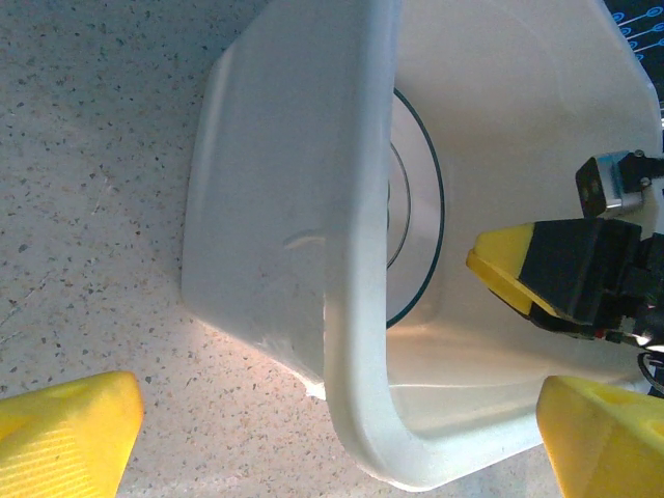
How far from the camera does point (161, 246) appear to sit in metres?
0.240

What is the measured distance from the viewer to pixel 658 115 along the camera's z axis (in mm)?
310

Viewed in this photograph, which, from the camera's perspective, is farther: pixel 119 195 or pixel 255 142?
pixel 119 195

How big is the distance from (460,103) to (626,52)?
11.5cm

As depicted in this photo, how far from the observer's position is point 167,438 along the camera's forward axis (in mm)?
241

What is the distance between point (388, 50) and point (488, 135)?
0.999ft

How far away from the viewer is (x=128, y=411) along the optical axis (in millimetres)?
89

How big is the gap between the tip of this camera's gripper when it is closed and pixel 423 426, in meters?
0.051

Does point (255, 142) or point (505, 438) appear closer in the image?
point (505, 438)

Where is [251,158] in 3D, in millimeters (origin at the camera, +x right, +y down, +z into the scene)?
(-35, -39, 176)

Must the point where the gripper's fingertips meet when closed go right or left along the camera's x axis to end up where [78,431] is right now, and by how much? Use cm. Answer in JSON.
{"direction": "left", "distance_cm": 4.7}

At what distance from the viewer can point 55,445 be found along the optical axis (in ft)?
0.220

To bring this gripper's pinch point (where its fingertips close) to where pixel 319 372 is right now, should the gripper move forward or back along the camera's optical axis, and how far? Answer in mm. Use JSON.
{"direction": "forward", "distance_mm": 30}

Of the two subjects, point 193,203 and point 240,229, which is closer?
point 240,229

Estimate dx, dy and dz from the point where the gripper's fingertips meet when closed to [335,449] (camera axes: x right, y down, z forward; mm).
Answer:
(2, 131, 236)

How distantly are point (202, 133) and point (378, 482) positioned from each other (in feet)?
1.071

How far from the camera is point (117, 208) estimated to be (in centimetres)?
22.4

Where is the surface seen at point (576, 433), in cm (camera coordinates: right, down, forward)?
(4.9, 3.7, 7.9)

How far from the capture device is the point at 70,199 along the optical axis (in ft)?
0.686

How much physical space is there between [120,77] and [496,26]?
0.221m

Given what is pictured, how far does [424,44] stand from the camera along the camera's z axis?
26.3cm

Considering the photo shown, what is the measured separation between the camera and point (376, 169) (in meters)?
0.102

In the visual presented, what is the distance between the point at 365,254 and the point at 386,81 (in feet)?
0.149

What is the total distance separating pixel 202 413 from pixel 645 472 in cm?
24.4

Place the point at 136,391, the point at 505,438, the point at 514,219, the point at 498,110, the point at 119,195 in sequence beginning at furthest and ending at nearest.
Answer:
1. the point at 514,219
2. the point at 498,110
3. the point at 119,195
4. the point at 505,438
5. the point at 136,391

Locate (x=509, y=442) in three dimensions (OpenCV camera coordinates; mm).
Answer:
(66, 72, 148)

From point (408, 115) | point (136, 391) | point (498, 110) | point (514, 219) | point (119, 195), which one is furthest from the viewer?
point (514, 219)
